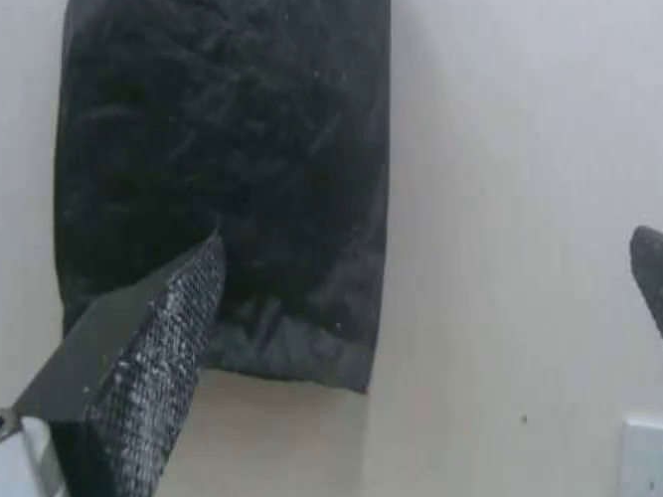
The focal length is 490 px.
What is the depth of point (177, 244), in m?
0.41
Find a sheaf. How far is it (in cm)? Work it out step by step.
Location: (225, 105)
Edges: (57, 121), (389, 137)
Apparent size = sqrt((389 - 57)^2 + (137 - 121)^2) = 332 px
True size ≈ 28.7 cm
Depth = focal length * true size / apparent size = 490 * 28.7 / 332 = 42.4 cm
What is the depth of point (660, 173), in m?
0.46
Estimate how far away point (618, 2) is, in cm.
43.5
